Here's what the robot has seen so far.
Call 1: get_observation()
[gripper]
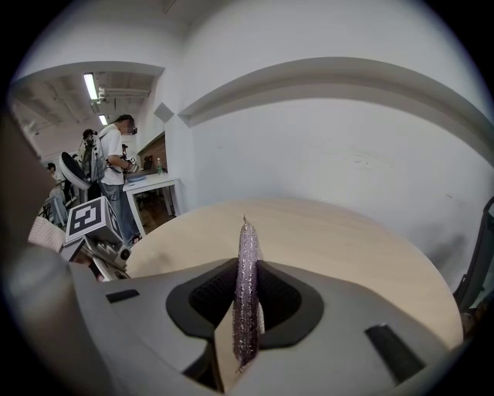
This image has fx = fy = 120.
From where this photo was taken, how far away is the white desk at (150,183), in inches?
38.3
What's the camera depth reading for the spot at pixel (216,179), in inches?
43.9
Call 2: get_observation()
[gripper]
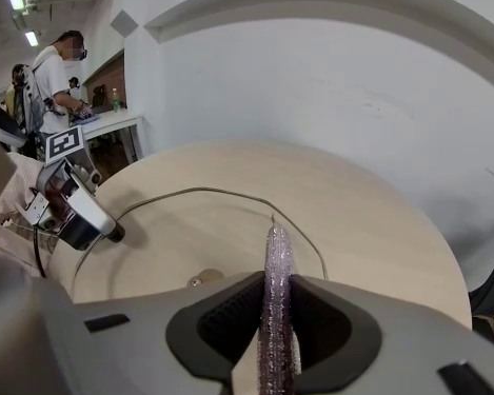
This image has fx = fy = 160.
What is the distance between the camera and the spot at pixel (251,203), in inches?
14.6
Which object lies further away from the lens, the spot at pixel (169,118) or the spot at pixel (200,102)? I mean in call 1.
spot at pixel (169,118)
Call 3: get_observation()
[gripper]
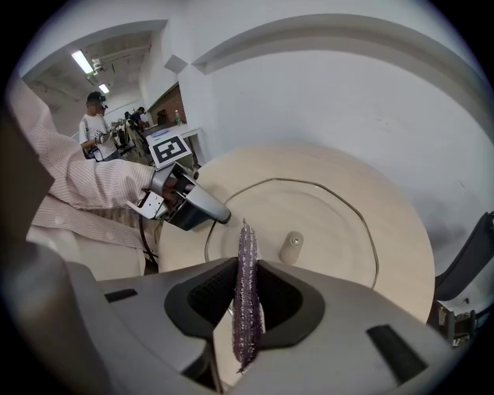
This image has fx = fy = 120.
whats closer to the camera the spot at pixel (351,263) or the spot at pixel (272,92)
spot at pixel (351,263)
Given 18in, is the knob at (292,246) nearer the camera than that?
yes
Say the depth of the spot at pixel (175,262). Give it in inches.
8.6
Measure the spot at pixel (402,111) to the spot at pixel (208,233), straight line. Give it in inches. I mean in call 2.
31.6
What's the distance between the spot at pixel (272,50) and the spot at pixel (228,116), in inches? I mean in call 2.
18.0
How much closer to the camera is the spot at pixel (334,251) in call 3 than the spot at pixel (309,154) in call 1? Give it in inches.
15.3
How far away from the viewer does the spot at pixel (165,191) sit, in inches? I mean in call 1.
68.3
